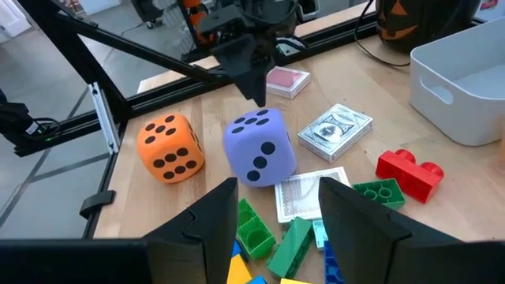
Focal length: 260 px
Input: Would the yellow brick at column 239, row 271 be to the left of the fingers in this picture?
1: Yes
2: No
Output: 1
Input: With the yellow brick at column 239, row 271 as the goal, is the required motion of the blue brick at column 332, row 271 to the left or to the right in the image?
1: right
2: left
Output: 2
Input: So in this shot, is the small green brick at column 256, row 239 right or left of the blue brick at column 332, row 271?
1: right
2: left
Output: 2
Input: The gripper should line up with the small green brick at column 256, row 239. Does that mean moving down or up in the image?
1: down
2: up
Output: 1
